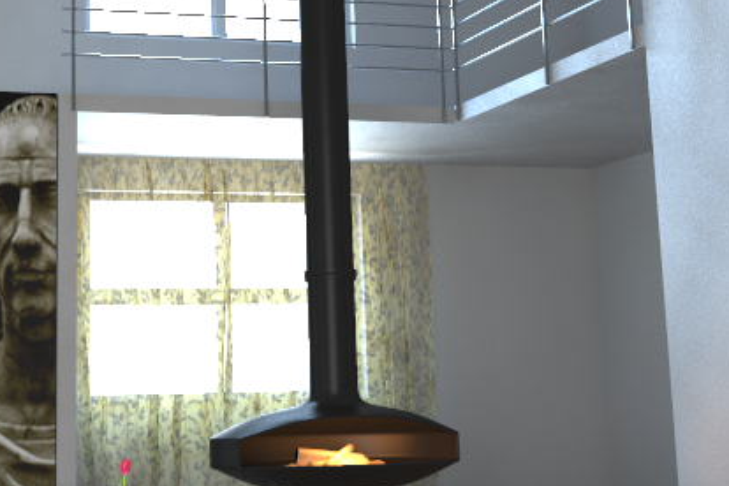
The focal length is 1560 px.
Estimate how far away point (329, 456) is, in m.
7.157
